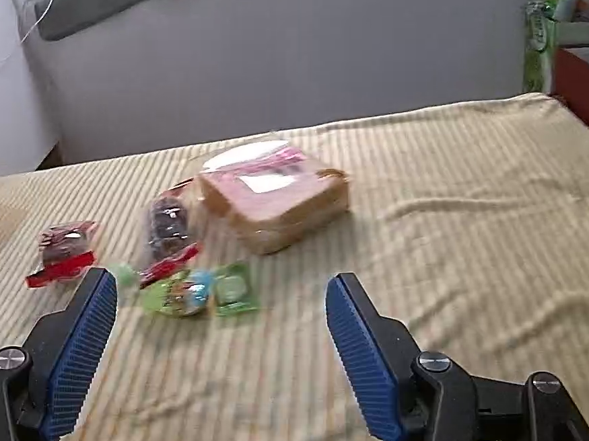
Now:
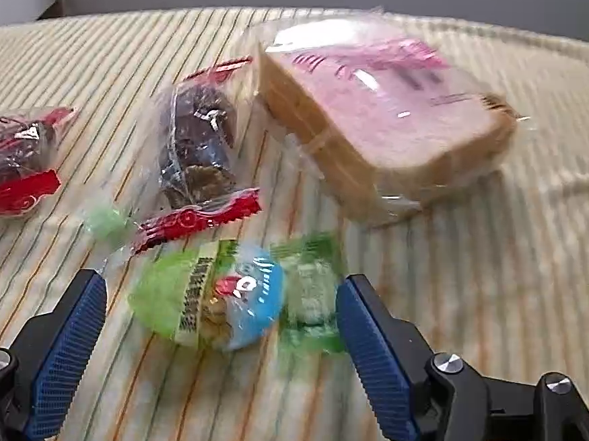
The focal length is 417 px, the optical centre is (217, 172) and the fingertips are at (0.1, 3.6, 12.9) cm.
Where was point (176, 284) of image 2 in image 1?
[160, 292]
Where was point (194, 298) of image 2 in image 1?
[169, 293]
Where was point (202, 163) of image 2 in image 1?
[170, 235]
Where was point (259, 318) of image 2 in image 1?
[203, 301]
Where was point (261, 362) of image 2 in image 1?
[207, 322]
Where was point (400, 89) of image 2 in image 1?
[273, 179]
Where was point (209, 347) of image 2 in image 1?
[178, 313]
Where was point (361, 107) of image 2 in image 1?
[248, 193]
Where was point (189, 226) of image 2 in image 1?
[167, 269]
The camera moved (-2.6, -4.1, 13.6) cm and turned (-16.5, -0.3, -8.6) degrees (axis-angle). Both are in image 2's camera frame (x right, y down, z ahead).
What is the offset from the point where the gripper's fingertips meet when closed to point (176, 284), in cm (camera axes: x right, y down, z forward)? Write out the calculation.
Same point in image 1: (160, 292)
Lens distortion: small
Without the rotation = (160, 292) rotated by (16.5, 0.3, 8.6) degrees = (156, 160)
Disparity in y = 160 - 284 = -124 px
Pixels from centre = 160 - 172 = -12 px
Depth = (focal length * move down - pixels from centre * move ahead) / disparity = (417 * (-4.1) - (-12) * 13.6) / (-124) = (-1709.7 - (-163.2)) / (-124) = -1546.5 / (-124) = 12.5 cm
Right of the camera: about -1.3 cm
Down from the camera: about 3.5 cm
Offset = (right, down, depth) - fingertips = (-1.3, 3.5, 12.5) - (0.1, 3.6, 12.9) = (-1.4, -0.1, -0.4) cm
Between the fingers? yes
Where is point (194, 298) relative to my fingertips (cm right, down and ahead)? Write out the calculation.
Same point in image 1: (169, 293)
Lens distortion: small
Without the rotation = (169, 293) rotated by (16.5, 0.3, 8.6) degrees = (165, 162)
Disparity in y = 162 - 298 = -136 px
Pixels from centre = 162 - 172 = -10 px
Depth = (focal length * move down - pixels from centre * move ahead) / disparity = (417 * (-4.1) - (-10) * 13.6) / (-136) = (-1709.7 - (-136)) / (-136) = -1573.7 / (-136) = 11.6 cm
Right of the camera = (x - centre x) * depth / focal length = (194 - 217) * 11.6 / 417 = -0.6 cm
Down from the camera = (y - centre y) * depth / focal length = (298 - 172) * 11.6 / 417 = 3.5 cm
Offset = (right, down, depth) - fingertips = (-0.6, 3.5, 11.6) - (0.1, 3.6, 12.9) = (-0.7, -0.1, -1.3) cm
Between the fingers? yes
